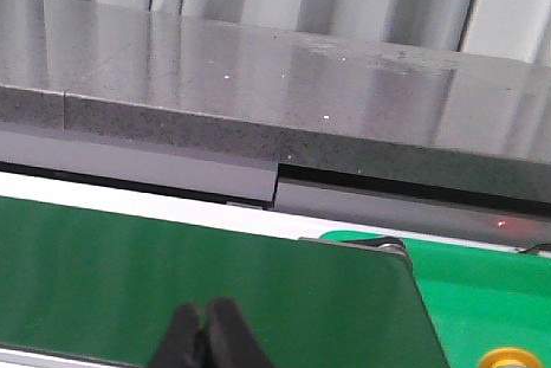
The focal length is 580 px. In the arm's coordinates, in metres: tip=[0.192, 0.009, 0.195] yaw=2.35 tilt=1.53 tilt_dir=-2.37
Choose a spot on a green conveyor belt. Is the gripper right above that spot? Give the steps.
Green conveyor belt: at (111, 272)
Where the gripper would land: below the image
Gap right in the image ≈ -0.050 m
Gap up in the image ≈ 0.210 m
Image right, in the arm's axes = (cos(yaw), sin(yaw)) = (cos(2.35), sin(2.35)) = (-0.703, 0.711)
Image up, in the arm's axes = (-sin(yaw), cos(yaw)) = (-0.711, -0.703)
Move = gap right × image right + gap up × image up = -0.050 × (-0.703, 0.711) + 0.210 × (-0.711, -0.703) = (-0.114, -0.183) m
Goal = tip + move = (0.192, 0.009) + (-0.114, -0.183) = (0.078, -0.174) m
Distance to move = √((-0.114)² + (-0.183)²) = 0.216 m
Lined up (within 0.02 m)? 0.216 ≥ 0.02, so no
